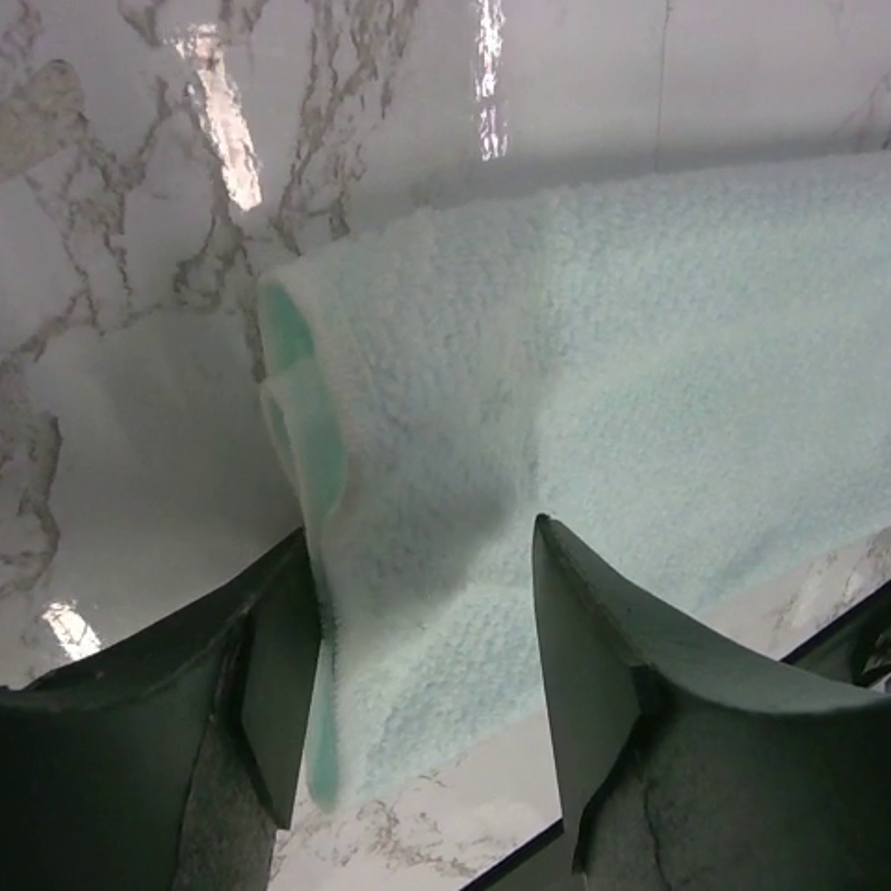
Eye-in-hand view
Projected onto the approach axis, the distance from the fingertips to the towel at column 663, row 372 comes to 0.03 metres.
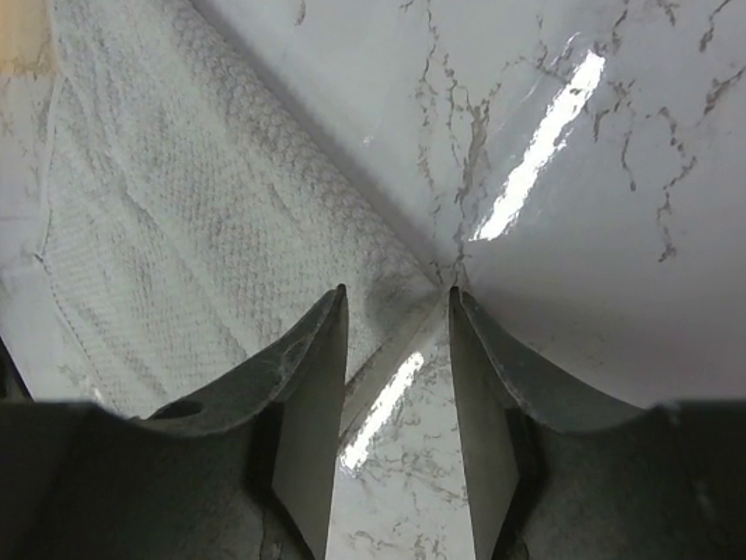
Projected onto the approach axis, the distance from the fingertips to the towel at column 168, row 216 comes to 0.07 metres.
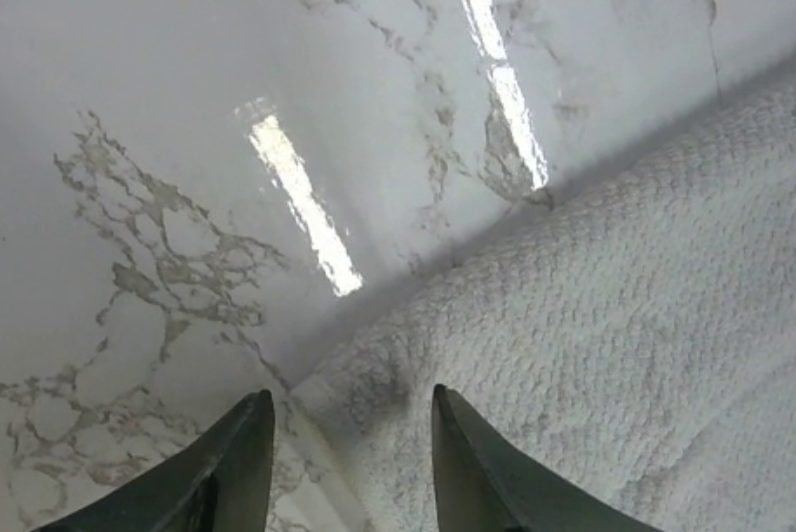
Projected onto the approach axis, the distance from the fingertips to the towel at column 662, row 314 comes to 0.04 metres.
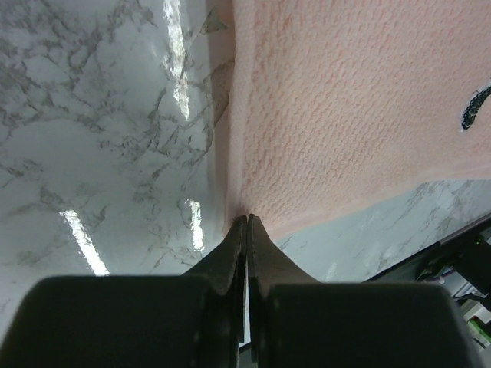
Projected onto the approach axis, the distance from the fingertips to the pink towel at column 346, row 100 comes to 0.04 metres.
